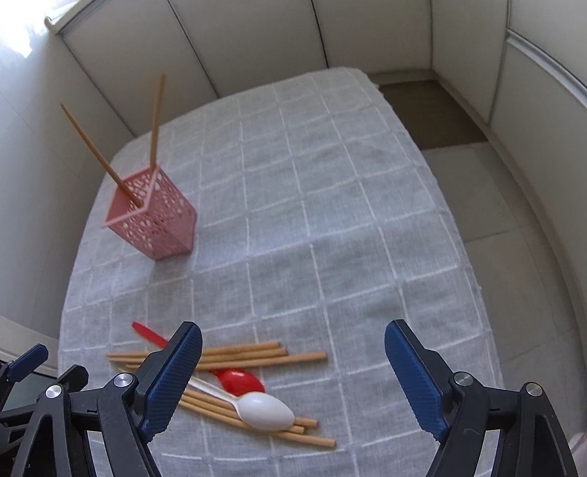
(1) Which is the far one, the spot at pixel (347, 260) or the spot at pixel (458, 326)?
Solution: spot at pixel (347, 260)
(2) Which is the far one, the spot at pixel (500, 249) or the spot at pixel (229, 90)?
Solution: spot at pixel (229, 90)
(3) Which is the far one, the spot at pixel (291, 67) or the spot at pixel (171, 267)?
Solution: spot at pixel (291, 67)
